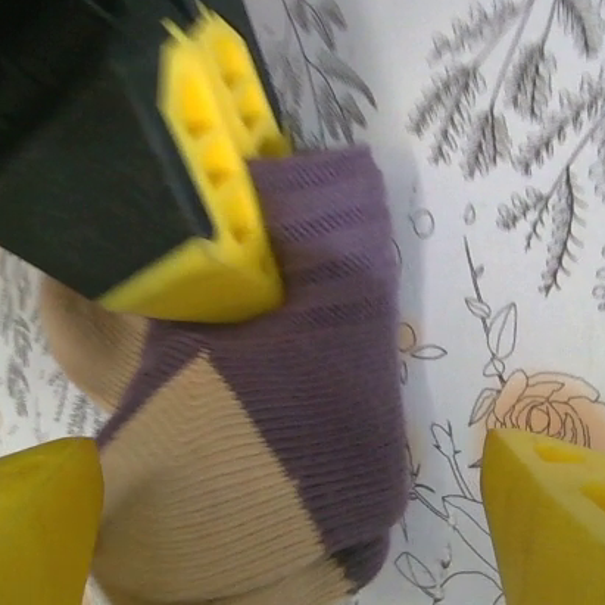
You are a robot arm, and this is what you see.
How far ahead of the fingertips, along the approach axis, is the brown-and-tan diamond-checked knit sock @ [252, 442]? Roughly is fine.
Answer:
0.01 m
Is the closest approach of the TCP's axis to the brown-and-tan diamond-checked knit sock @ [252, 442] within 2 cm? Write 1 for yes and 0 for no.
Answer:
1
